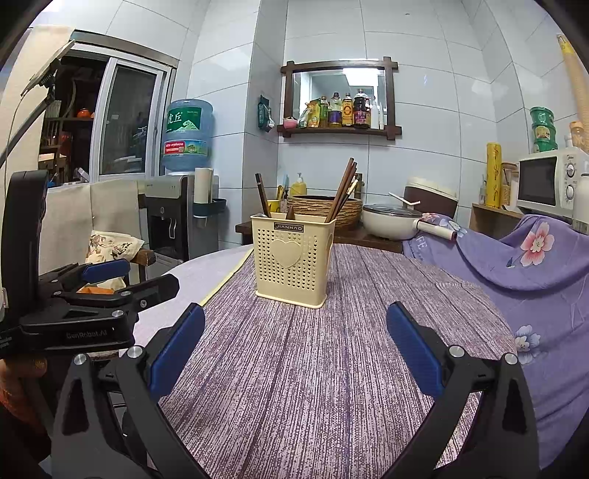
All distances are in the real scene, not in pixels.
distance from pixel (473, 228) to pixel (357, 175) is roughly 811 mm
By my estimate, pixel (286, 116) is 1353 mm from the camera.
Relative to the camera, pixel (233, 125) sits at a depth of 1085 mm.
